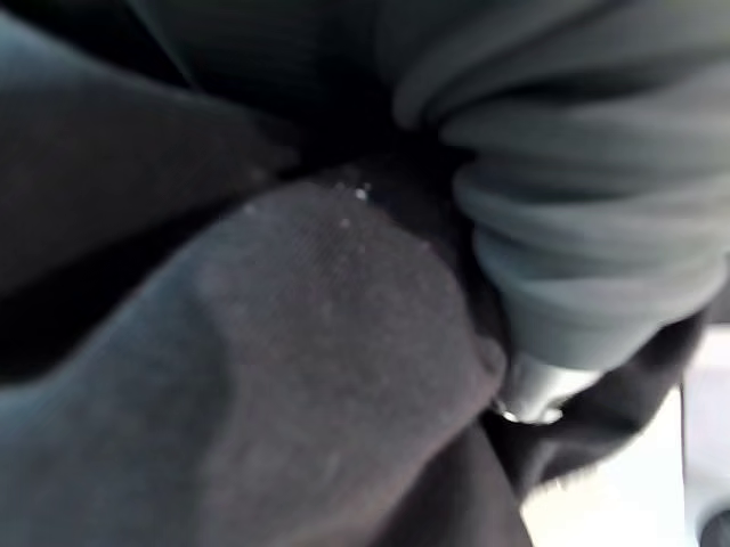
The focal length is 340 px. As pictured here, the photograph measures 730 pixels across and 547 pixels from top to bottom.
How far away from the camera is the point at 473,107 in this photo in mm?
62

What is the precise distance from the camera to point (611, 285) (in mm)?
66

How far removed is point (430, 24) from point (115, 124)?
55 mm

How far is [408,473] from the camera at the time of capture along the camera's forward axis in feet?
0.219

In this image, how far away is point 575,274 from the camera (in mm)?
67

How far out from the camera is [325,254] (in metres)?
0.063

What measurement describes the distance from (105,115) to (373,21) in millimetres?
51

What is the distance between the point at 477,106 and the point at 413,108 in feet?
0.039

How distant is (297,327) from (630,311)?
0.064 meters

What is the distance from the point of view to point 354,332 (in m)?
0.062

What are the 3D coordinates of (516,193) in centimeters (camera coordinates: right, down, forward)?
(2.6, -1.7, 6.4)

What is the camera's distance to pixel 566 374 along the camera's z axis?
0.253 ft

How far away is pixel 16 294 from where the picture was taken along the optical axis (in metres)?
0.051

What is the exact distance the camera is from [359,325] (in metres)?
0.063

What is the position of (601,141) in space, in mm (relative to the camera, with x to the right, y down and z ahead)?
(34, -22, 52)

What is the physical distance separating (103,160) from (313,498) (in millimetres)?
69

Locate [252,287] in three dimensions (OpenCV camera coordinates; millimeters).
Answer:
(-20, 1, 55)
